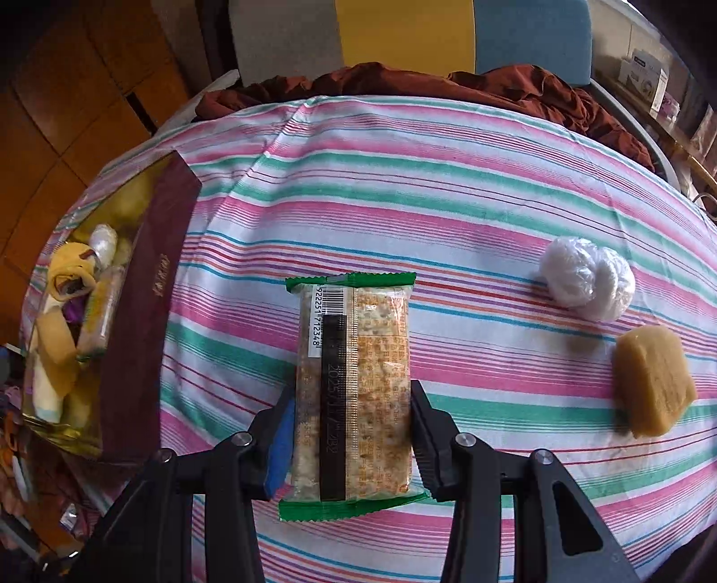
Along the camera's viewing axis, the striped tablecloth at pixel 448,179 is 0.187 m out.
Measured from the camera, the closer of the point at 213,265 and the point at 381,362 is the point at 381,362.
From where the picture was taken, the point at 339,305 is about 0.114 m away.
The cracker packet at pixel 354,385 sits 0.102 m from the camera.
